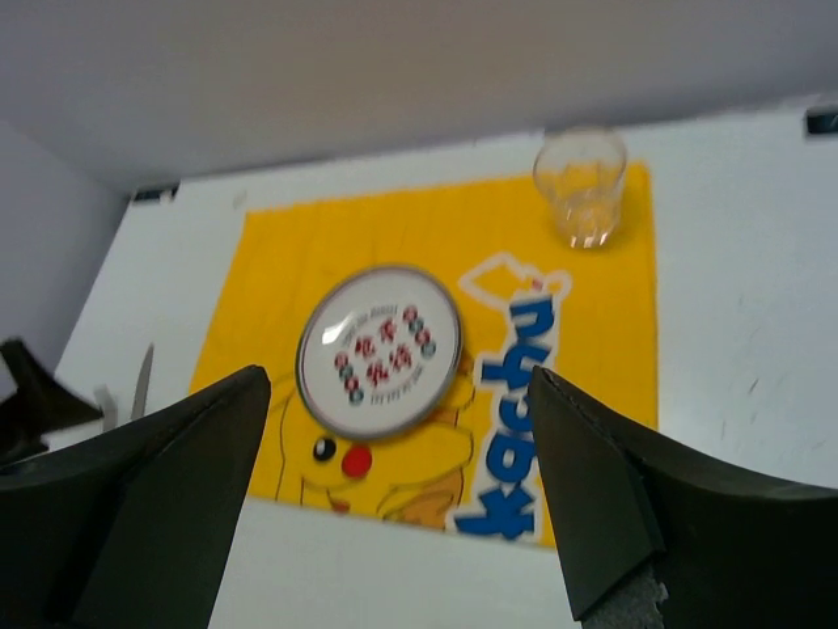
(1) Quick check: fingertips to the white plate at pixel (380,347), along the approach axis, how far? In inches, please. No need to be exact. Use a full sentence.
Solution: Along the tool axis, the white plate at pixel (380,347) sits beyond the tool tip by 10 inches.
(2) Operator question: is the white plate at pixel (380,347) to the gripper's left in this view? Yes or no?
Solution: yes
